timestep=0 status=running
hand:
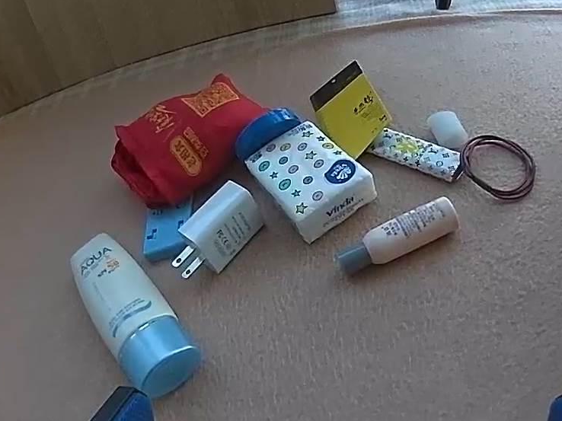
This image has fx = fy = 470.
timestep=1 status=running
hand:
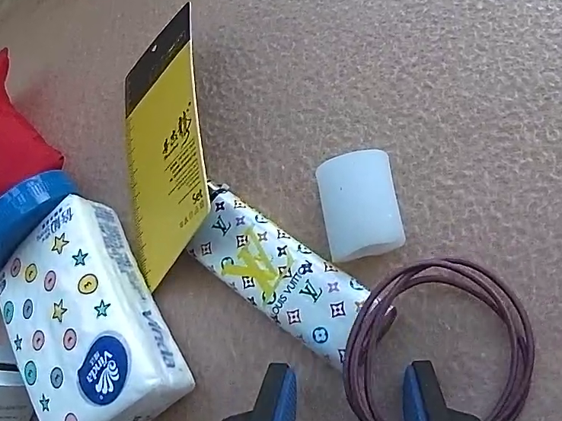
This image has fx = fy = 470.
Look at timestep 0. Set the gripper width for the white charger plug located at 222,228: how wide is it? approx. 3.8 cm
